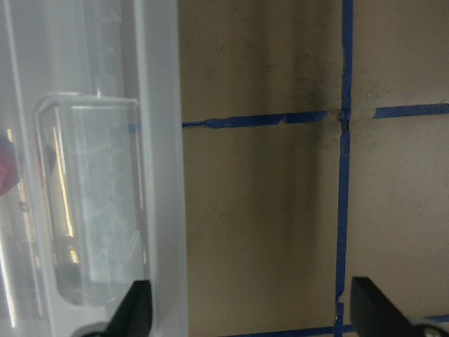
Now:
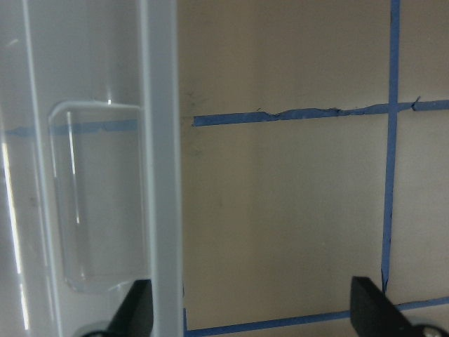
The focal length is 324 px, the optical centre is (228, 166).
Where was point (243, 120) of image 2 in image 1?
[425, 112]
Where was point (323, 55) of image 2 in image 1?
out of view
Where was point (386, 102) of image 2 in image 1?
out of view
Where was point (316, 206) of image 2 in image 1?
out of view
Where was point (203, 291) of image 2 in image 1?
hidden
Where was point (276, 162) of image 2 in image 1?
out of view
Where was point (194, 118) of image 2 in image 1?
[376, 110]
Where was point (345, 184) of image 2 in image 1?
out of view
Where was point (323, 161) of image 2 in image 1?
out of view
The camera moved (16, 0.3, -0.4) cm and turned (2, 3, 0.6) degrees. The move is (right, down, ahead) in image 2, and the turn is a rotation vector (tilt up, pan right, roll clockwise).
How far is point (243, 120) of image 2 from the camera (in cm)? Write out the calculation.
In image 1: (425, 112)
Lens distortion: small
Without the rotation = (425, 112) rotated by (-2, -3, -0.6) degrees = (401, 123)
Disparity in x = 401 - 243 = 158 px
Pixels from centre = 401 - 228 = 173 px
Depth = (focal length * move right - pixels from centre * move ahead) / disparity = (324 * 16 - 173 * (-0.4)) / 158 = (5184 - (-69.2)) / 158 = 5253.2 / 158 = 33.2 cm
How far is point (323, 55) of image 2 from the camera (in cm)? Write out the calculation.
In image 1: out of view, so can't triangulate
Estimated depth: about 32.9 cm
